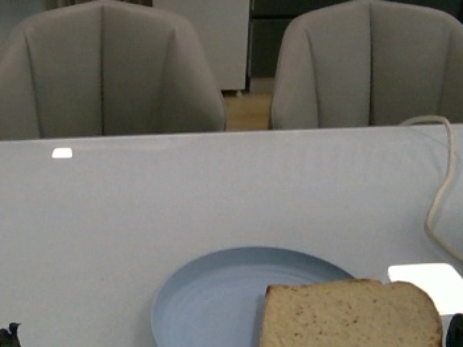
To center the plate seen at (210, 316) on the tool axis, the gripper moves 1 inch to the right and 10 inches down.
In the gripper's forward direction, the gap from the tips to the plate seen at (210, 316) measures 11 inches.
